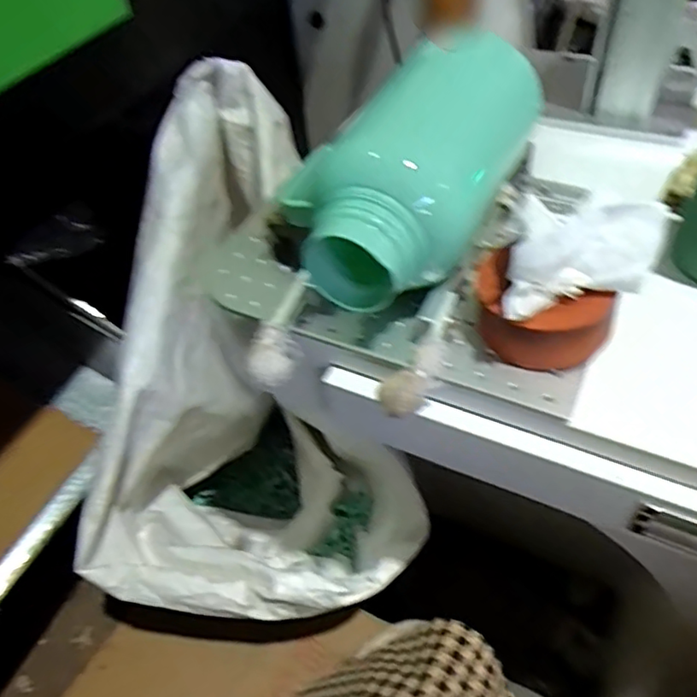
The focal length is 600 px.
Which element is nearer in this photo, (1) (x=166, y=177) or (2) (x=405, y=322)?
(2) (x=405, y=322)

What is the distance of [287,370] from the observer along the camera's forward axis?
0.46 m

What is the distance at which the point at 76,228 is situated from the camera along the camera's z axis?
0.88 metres

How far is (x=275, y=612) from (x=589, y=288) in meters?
0.51

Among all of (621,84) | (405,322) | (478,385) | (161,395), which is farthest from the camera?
(161,395)

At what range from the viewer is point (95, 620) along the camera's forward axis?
0.89 m

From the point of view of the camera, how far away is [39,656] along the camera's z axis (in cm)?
86.2

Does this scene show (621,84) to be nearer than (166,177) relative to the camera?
Yes

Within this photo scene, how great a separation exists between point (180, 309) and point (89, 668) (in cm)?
51.9

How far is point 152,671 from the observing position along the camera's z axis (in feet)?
2.74

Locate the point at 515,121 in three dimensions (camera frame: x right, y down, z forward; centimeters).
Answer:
(13.8, -18.7, 49.5)

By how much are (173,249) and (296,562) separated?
41.6 centimetres

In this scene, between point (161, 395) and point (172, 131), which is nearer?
point (161, 395)

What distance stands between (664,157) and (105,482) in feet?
2.39

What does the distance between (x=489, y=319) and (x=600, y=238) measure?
94 mm

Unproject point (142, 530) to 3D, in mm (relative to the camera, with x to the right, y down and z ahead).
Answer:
(-288, 254, 840)

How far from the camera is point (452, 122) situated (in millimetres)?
470

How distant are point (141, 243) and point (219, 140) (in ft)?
0.72

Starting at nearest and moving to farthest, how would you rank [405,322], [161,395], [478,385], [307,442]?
[478,385]
[405,322]
[161,395]
[307,442]

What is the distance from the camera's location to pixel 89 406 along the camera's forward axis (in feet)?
3.17

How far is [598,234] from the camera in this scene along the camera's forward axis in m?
0.41

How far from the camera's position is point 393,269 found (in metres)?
0.42

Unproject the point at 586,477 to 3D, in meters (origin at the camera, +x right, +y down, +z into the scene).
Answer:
(0.170, 0.092, 0.429)
